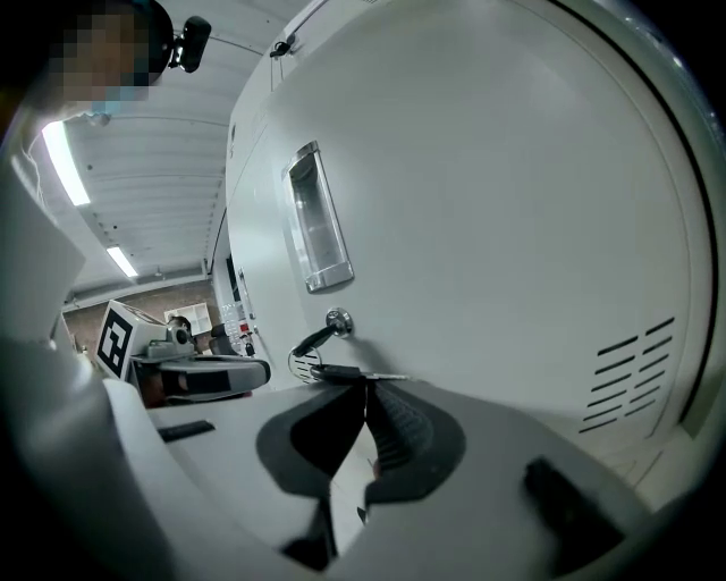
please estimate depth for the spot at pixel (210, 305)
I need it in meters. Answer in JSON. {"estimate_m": 3.269}
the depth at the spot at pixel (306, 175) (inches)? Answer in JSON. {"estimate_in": 5.5}
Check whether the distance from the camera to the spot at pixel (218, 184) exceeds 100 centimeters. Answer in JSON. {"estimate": true}
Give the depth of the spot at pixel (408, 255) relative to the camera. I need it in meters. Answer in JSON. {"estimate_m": 0.101}
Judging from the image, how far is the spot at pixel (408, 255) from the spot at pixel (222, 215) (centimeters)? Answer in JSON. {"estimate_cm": 301.8}
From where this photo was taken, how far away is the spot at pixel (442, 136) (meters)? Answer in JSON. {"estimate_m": 0.073}
